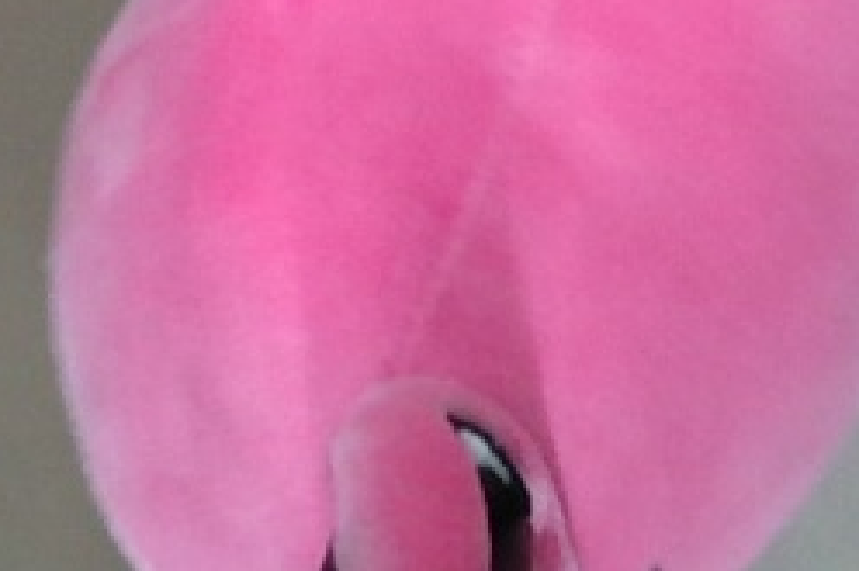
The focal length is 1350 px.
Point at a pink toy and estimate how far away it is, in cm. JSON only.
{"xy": [510, 112], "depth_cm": 17.6}
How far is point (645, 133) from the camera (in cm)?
18.0
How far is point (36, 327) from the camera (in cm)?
51.7
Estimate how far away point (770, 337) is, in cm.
18.6
